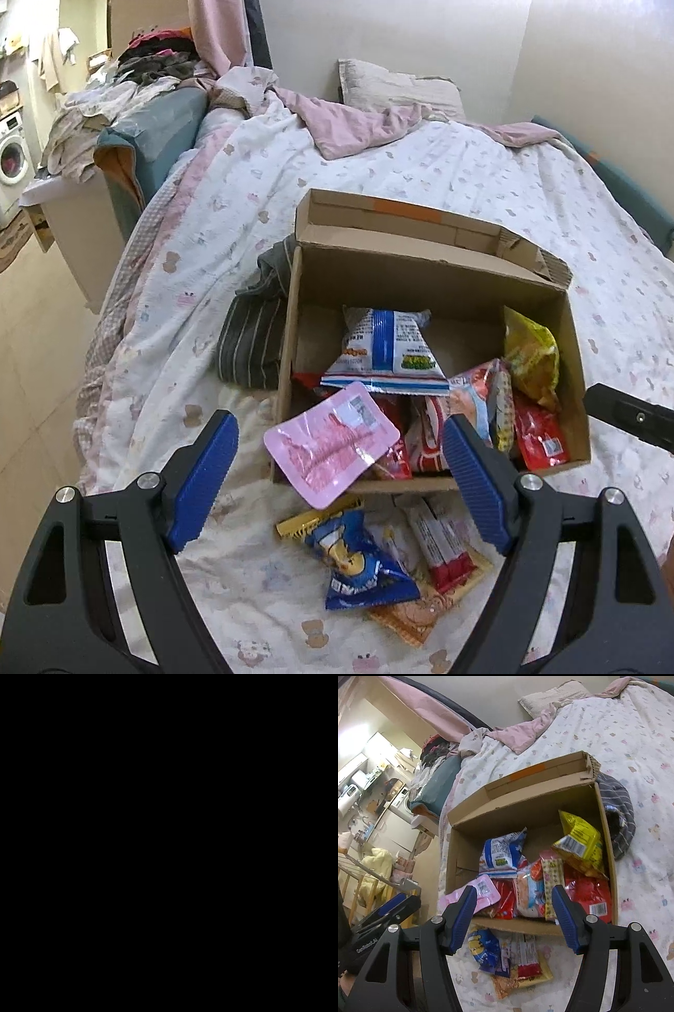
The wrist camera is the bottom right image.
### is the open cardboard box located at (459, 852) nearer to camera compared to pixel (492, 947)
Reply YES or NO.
NO

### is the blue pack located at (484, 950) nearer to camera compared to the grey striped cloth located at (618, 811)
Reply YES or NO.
NO

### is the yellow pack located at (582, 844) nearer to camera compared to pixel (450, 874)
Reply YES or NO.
YES

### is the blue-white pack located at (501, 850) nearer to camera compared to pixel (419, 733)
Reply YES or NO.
YES

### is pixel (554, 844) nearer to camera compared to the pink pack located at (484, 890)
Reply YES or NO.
YES

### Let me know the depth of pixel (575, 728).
That's 46 cm.

